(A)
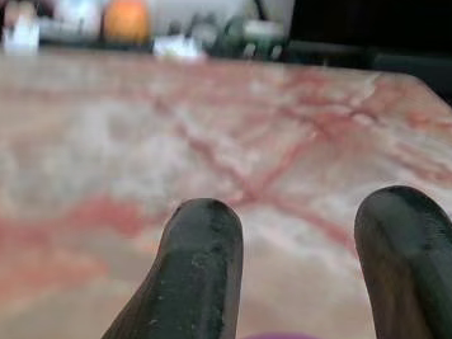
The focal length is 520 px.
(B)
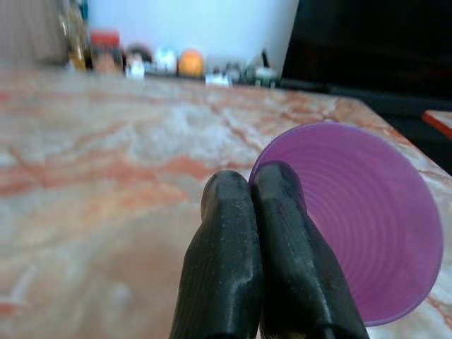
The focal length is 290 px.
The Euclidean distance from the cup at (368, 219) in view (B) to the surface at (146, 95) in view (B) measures 504 mm.
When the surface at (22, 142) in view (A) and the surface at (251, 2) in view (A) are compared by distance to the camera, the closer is the surface at (22, 142) in view (A).
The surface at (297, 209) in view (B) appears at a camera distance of 72 mm.
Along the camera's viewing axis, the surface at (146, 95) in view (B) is 553 mm out.
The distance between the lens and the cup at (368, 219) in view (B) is 134 mm.
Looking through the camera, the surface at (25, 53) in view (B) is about 829 mm away.
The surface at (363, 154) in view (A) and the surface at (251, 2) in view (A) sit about 786 mm from each other.
